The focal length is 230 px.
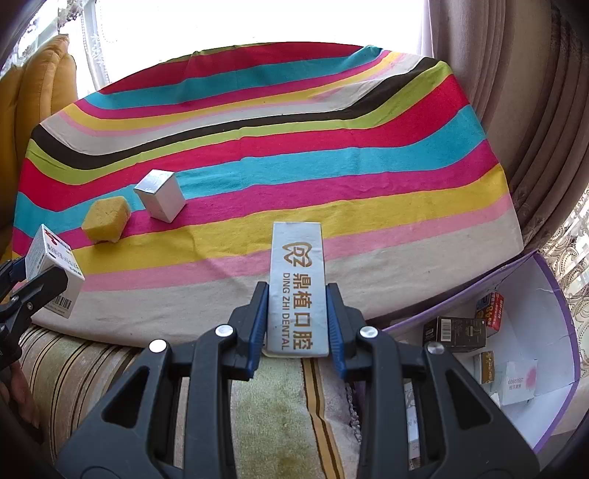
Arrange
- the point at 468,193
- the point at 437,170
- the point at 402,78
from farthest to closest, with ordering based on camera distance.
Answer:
the point at 402,78, the point at 437,170, the point at 468,193

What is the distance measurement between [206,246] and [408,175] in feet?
0.849

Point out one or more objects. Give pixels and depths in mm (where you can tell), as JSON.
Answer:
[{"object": "striped sofa cushion", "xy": [279, 412], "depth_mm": 106}, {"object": "purple-rimmed bin", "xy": [526, 331]}, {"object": "cube", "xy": [159, 195], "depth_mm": 191}, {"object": "long silver dental box", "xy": [297, 283], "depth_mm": 107}, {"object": "sponge", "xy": [107, 219], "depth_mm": 184}]

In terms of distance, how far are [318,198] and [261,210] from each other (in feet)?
0.203

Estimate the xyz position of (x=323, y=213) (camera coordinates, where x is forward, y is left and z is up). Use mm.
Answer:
(225, -25, 15)

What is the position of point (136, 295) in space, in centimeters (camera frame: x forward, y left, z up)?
(16.2, 14.9, -6.2)

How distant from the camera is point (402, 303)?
0.163m

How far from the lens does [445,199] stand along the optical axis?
0.244 meters

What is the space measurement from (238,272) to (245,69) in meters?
0.523

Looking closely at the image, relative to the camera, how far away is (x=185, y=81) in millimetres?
436

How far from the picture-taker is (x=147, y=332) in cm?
14.3

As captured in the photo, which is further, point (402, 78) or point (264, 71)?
point (264, 71)

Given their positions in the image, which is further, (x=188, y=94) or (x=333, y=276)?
(x=188, y=94)

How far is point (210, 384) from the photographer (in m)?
0.048

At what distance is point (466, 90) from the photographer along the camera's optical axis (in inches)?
10.94

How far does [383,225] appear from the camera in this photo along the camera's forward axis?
0.708 feet

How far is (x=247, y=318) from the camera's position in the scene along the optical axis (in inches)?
3.35

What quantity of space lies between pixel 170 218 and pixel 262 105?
0.342 metres
